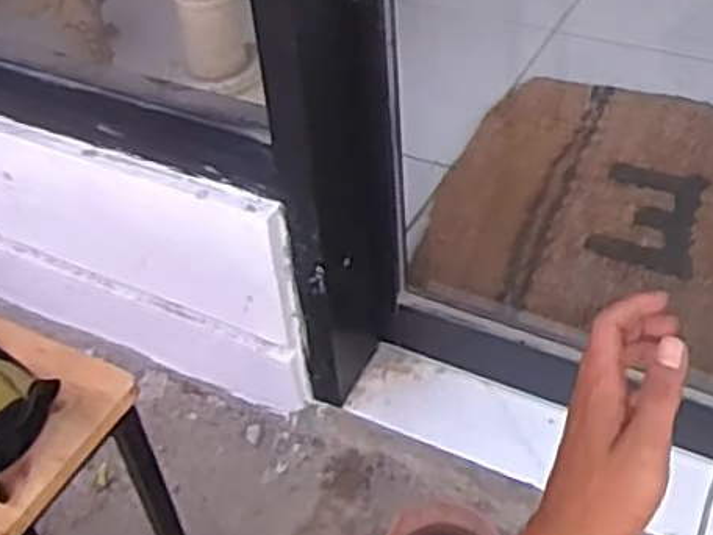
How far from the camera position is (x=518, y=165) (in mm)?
1422

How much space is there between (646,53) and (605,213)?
38.9cm

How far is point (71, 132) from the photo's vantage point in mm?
1058

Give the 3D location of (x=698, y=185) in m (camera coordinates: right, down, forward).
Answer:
(0.489, -0.118, 1.308)

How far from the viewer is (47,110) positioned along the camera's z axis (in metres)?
1.071

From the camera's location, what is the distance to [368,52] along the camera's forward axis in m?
0.926

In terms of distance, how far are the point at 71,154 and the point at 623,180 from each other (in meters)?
0.786

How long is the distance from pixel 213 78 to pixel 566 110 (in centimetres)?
60.9

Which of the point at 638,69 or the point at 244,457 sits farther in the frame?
the point at 638,69

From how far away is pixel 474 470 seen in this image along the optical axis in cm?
110.5

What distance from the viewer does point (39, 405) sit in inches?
27.28

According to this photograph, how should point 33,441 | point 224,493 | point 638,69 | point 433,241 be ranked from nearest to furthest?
point 33,441 → point 224,493 → point 433,241 → point 638,69

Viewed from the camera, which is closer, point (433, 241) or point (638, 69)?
point (433, 241)

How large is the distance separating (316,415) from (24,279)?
49.6cm

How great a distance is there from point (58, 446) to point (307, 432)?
20.44 inches

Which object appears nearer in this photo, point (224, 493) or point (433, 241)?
point (224, 493)

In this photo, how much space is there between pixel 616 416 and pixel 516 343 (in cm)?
58.7

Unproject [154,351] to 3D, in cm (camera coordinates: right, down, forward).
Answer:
(-27.3, 10.9, 129.4)

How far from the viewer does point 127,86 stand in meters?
1.045

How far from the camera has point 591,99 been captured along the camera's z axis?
1.546 m

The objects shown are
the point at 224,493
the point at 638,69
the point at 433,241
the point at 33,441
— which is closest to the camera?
the point at 33,441

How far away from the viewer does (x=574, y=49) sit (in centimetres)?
159.5

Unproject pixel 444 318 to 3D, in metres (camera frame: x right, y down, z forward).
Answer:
(0.106, 0.058, 1.126)
